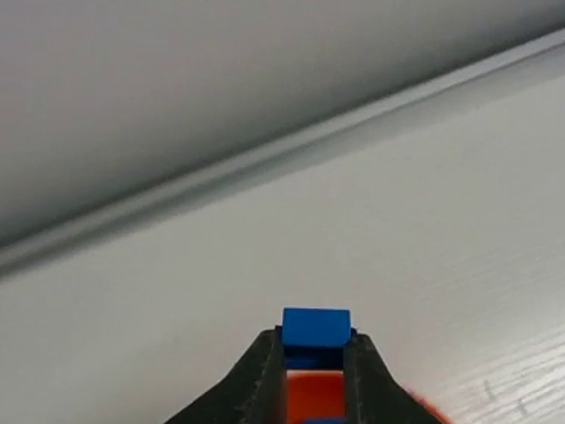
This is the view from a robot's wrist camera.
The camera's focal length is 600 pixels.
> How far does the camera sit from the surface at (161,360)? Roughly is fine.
About 36cm.
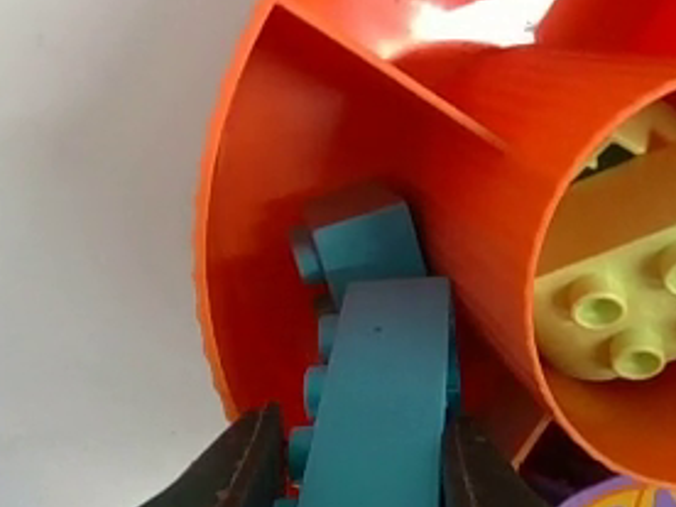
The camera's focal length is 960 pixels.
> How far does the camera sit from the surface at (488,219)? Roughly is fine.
About 15cm.
